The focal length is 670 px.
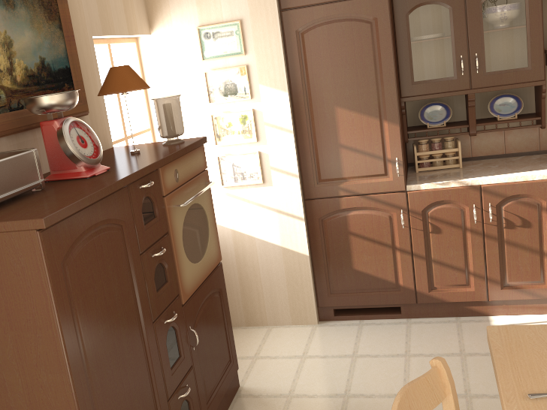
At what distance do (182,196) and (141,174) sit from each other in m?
0.46

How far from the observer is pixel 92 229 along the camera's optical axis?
2.13 m

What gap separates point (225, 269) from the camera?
425 centimetres

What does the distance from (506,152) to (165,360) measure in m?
2.73

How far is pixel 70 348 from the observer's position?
193cm

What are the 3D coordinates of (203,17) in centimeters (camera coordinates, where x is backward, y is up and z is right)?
(-387, 109, -41)

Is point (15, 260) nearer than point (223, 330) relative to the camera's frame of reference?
Yes

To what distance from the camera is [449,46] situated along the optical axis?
3969 mm

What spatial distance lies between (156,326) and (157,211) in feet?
1.49

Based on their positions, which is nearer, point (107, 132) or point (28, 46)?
point (28, 46)

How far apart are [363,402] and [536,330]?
1374 mm

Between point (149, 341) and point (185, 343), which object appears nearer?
point (149, 341)

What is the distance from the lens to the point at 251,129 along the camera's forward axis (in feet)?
13.1

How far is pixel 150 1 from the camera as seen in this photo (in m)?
3.91

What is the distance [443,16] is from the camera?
12.9ft

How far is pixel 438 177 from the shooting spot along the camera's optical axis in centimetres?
402

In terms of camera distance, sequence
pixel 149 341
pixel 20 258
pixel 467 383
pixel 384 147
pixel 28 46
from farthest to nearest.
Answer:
pixel 384 147
pixel 467 383
pixel 28 46
pixel 149 341
pixel 20 258

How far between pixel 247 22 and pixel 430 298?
1952 mm

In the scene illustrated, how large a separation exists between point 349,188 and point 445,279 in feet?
2.57

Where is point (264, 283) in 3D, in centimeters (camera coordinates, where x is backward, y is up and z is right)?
(-421, -50, -6)

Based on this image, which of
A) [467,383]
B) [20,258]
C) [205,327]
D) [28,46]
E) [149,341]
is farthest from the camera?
[467,383]

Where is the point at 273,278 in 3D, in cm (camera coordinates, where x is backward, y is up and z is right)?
(-419, -46, 0)

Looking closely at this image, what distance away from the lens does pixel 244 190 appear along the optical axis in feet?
13.4
